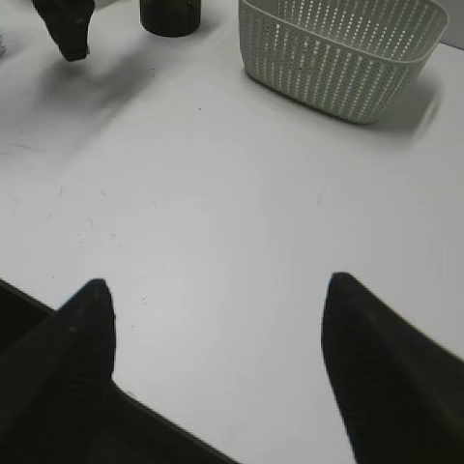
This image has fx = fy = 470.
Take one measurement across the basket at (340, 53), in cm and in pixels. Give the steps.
Actual size ≈ 19.4 cm
Opposite edges: (243, 62), (425, 62)
Size in pixels = 425 − 243 = 182 px
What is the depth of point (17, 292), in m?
0.371
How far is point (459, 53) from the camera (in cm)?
62.5
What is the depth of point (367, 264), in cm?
40.4
